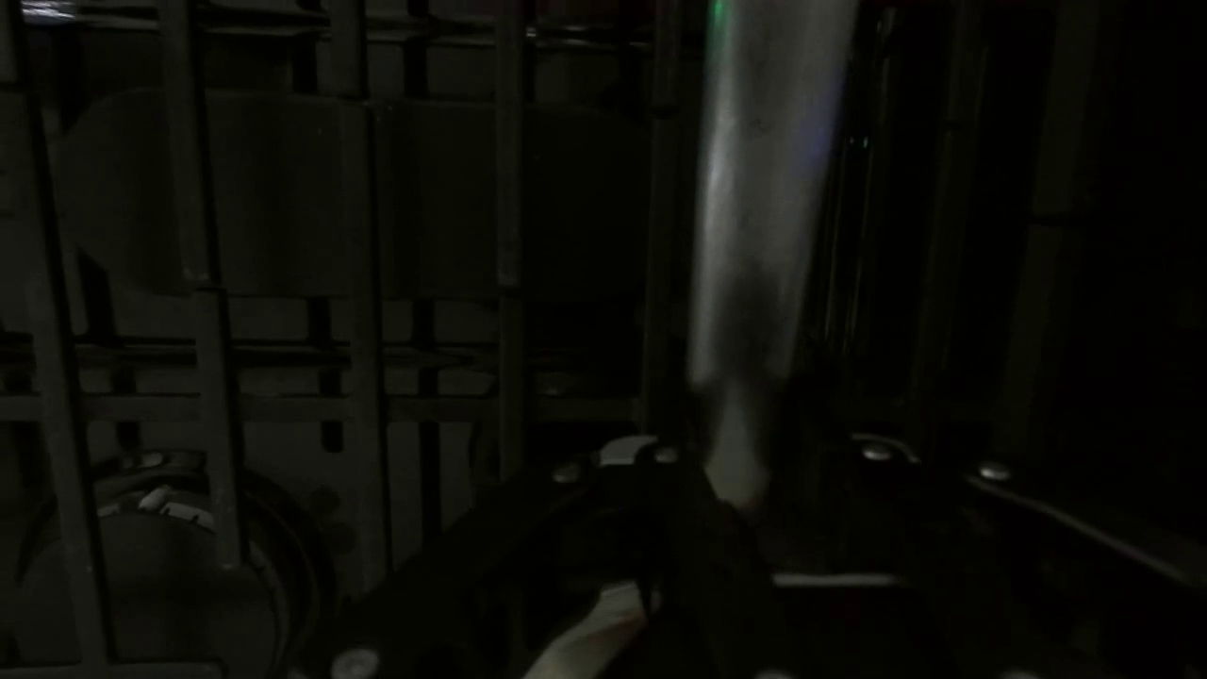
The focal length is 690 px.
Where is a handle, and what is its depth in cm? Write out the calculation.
Pixel: (768, 190)
Edge pixels: (695, 237), (811, 257)
Span in the image = √((811 - 695)² + (257 - 237)²) = 118 px
True span ≈ 2.4 cm
Depth = focal length · true span / span in the image = 690 · 2.4 / 118 = 14.0 cm
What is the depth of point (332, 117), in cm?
25.2
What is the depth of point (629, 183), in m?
0.257
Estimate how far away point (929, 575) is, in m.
0.087
